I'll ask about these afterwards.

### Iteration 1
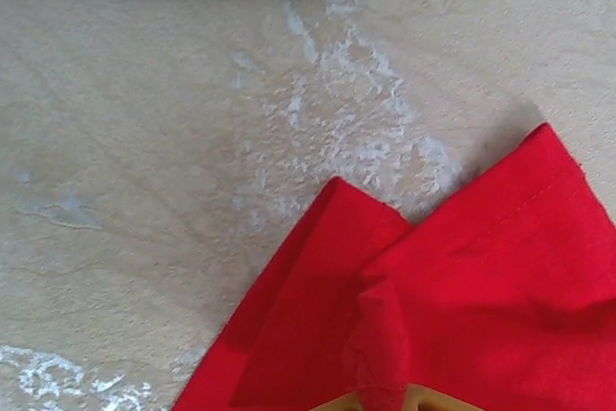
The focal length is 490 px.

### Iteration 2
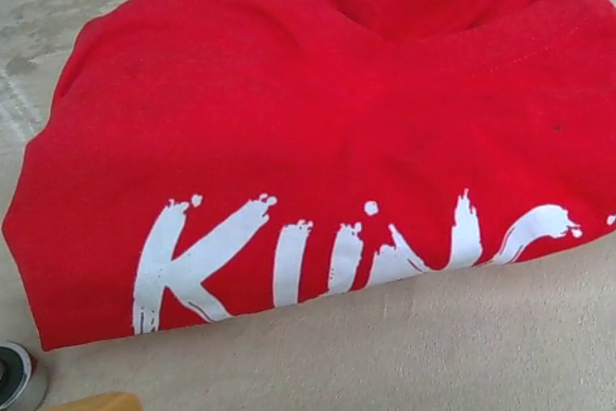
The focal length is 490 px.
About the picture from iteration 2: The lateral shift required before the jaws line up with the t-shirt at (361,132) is 0.009 meters left.
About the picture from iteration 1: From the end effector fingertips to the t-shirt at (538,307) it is 0.076 meters.
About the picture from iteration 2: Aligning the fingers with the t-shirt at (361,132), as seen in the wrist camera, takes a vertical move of 0.024 meters up.
